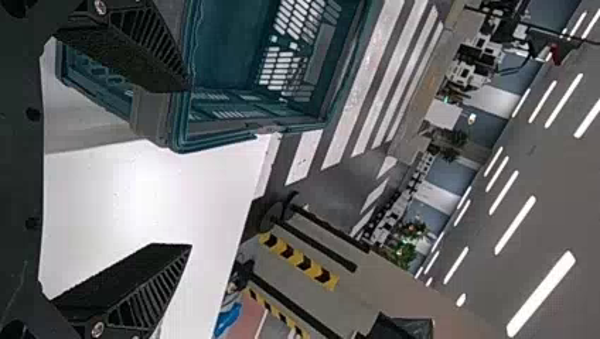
Input: Please report the distance between the lens and the crate seen at 159,117.
Output: 22 cm.
Input: Is it point 437,102 or point 449,243 that's closer to the camera?
Output: Point 437,102.
Input: What distance separates point 270,259 from the camera?
Output: 281 cm.
